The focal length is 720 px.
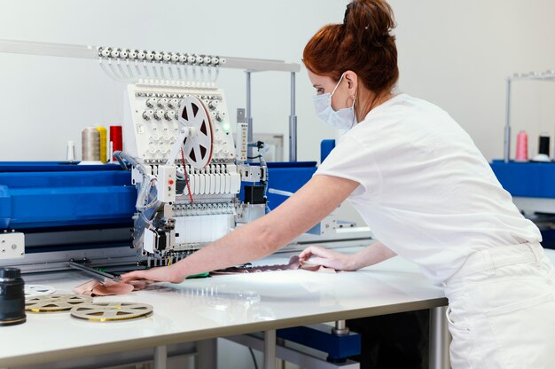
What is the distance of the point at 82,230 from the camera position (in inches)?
85.9

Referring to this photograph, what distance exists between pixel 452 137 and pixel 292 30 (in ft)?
6.98

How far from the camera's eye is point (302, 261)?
2.32 metres

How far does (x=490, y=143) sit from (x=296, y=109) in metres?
1.80

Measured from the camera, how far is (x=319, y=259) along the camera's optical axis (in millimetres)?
2330

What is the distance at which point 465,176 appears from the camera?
1708 millimetres

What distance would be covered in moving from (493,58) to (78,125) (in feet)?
9.84

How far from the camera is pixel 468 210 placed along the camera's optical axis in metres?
1.71

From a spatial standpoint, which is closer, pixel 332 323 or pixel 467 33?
pixel 332 323

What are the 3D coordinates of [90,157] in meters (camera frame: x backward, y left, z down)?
(-2.75, 0.71, -0.10)

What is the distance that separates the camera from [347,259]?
7.50 ft

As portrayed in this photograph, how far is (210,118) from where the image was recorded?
74.2 inches

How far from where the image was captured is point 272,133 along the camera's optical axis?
3.64 metres

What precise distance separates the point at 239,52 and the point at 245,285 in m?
1.79

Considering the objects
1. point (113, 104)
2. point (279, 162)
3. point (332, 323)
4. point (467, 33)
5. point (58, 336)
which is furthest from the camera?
point (467, 33)

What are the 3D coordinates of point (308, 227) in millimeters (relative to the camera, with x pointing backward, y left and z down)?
(-1704, -74, 101)

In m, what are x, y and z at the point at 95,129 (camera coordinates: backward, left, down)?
(-2.73, 0.69, -0.21)

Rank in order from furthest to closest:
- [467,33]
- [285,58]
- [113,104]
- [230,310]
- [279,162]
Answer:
1. [467,33]
2. [285,58]
3. [113,104]
4. [279,162]
5. [230,310]

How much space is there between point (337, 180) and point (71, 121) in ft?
5.67

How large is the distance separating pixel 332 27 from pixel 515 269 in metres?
0.74

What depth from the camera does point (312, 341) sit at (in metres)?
2.06

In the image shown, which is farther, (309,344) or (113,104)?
(113,104)
